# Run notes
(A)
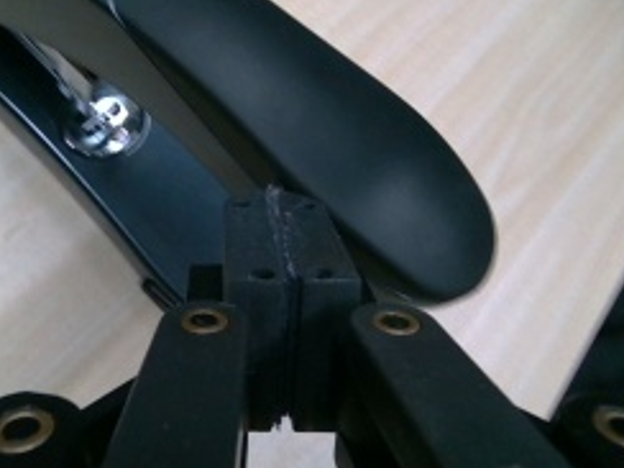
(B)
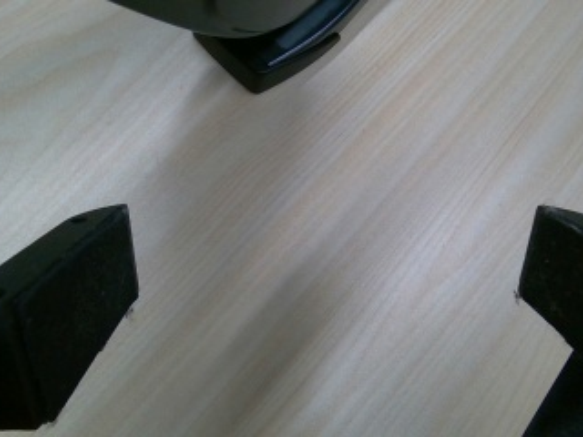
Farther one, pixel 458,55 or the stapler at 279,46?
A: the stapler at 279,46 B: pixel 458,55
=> B
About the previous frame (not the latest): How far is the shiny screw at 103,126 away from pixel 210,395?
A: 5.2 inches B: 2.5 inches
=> A
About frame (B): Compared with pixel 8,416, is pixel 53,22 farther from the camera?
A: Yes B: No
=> A
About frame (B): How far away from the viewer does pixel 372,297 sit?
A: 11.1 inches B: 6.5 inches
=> B
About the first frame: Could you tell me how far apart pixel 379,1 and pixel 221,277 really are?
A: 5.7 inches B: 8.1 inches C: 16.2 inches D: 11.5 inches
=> B
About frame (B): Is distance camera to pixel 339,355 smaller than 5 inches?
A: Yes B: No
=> B
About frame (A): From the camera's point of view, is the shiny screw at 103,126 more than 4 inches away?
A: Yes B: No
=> A
